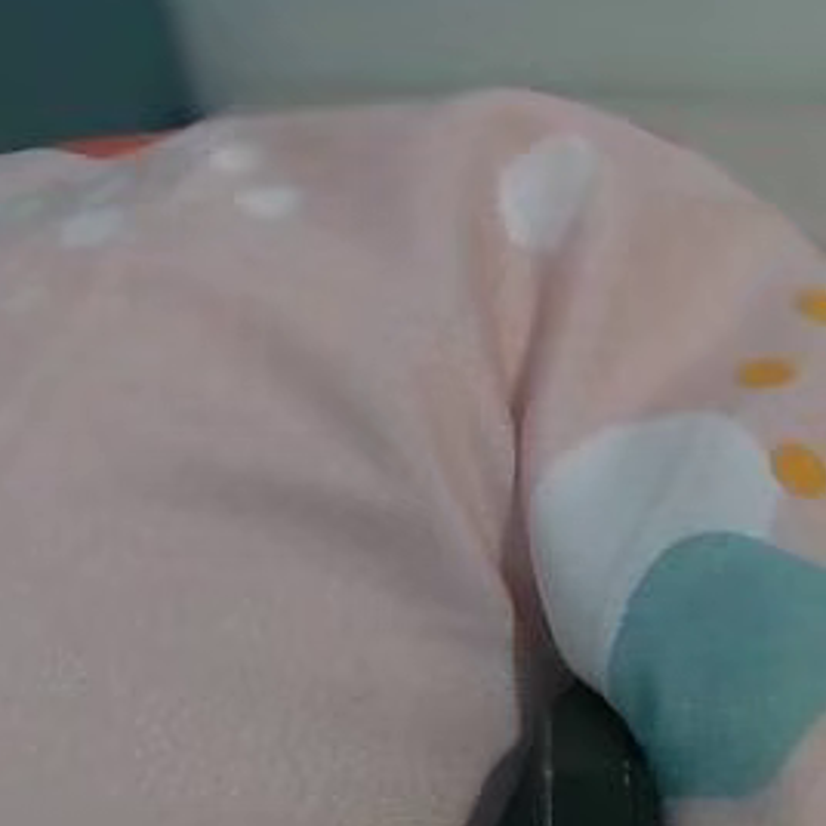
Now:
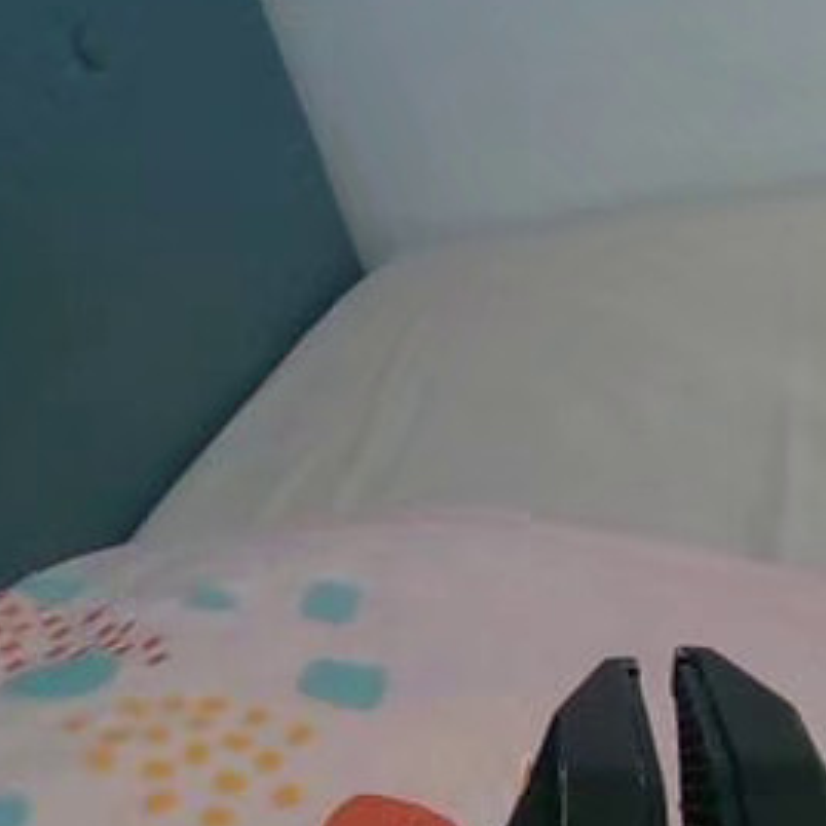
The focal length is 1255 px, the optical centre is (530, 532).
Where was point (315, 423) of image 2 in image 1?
hidden
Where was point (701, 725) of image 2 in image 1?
on the gripper
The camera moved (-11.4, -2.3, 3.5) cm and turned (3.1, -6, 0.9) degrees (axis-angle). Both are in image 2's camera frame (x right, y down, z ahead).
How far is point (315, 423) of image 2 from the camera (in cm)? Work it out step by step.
Same point in image 1: hidden, so can't triangulate
Depth: about 83.2 cm
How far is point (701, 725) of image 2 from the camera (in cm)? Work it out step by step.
Same point in image 1: it moves with the camera, so can't triangulate
Depth: about 9.3 cm
